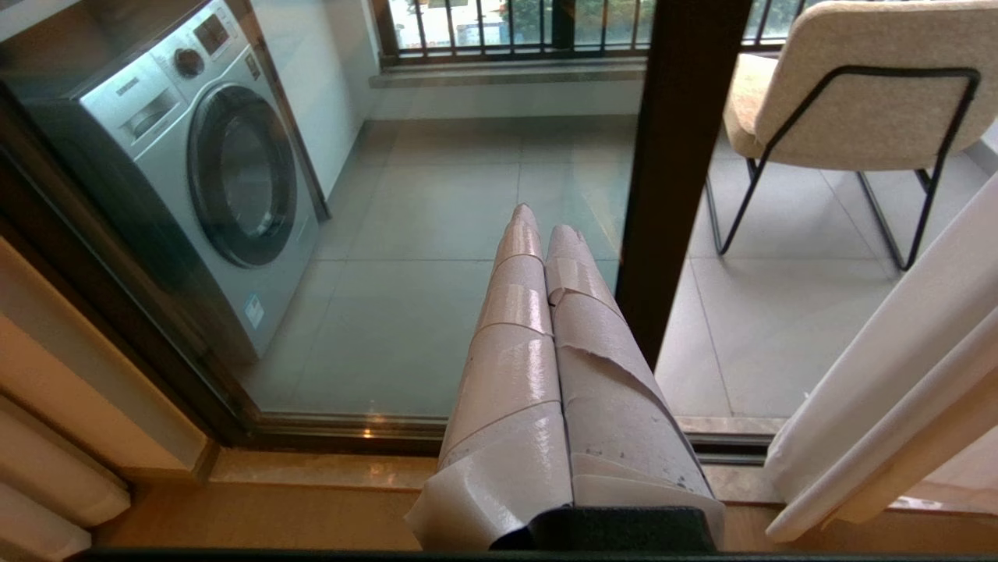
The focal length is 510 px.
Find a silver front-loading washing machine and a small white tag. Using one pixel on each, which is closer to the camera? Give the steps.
Silver front-loading washing machine: at (168, 131), depth ≈ 67.9 cm
Small white tag: at (254, 309), depth ≈ 93.7 cm
Comparison: 67.9 < 93.7
Closer to the camera: silver front-loading washing machine
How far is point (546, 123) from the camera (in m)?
0.59
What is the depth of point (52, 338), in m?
0.81
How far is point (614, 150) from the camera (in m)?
0.60
